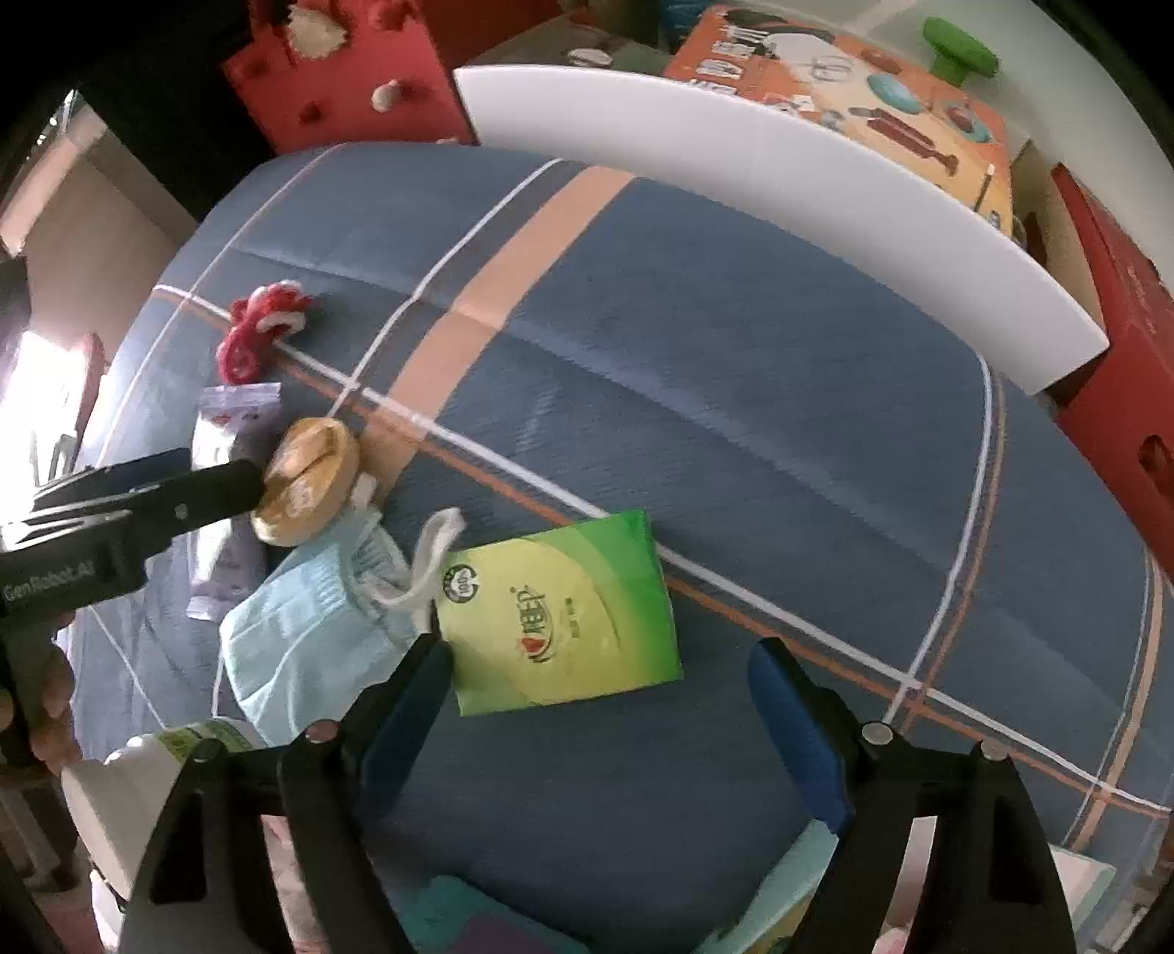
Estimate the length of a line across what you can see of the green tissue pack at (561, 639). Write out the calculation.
True size ≈ 4.6 cm
Endpoints: (536, 534), (575, 698)
Size in pixels = √((575 - 536)² + (698 - 534)²) = 169 px
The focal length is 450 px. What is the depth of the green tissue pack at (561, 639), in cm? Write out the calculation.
Depth = focal length × true size / size in pixels = 450 × 4.6 / 169 = 12.2 cm
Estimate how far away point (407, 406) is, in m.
0.154
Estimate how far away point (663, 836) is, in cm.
12.2
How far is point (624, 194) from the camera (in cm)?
17.1
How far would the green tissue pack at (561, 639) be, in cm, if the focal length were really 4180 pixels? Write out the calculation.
Depth = focal length × true size / size in pixels = 4180 × 4.6 / 169 = 113.8 cm
